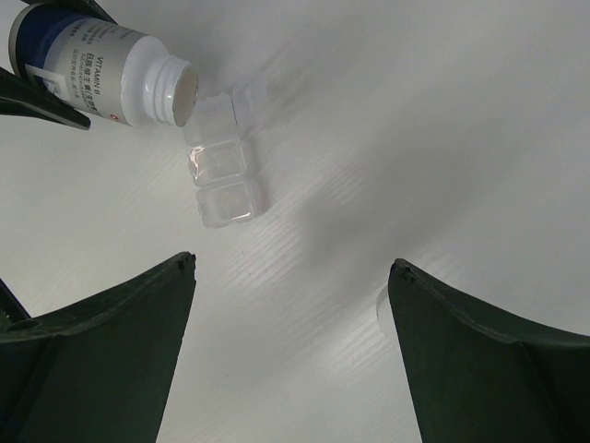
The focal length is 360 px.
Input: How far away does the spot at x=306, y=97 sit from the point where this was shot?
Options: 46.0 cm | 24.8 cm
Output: 24.8 cm
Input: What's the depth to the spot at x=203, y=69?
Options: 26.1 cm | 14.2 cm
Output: 26.1 cm
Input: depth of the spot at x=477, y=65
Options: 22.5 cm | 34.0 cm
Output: 22.5 cm
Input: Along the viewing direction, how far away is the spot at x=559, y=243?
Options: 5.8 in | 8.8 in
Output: 8.8 in
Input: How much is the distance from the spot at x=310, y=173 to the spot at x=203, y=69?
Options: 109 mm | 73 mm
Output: 109 mm
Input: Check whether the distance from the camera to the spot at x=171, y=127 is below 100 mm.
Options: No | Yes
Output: No
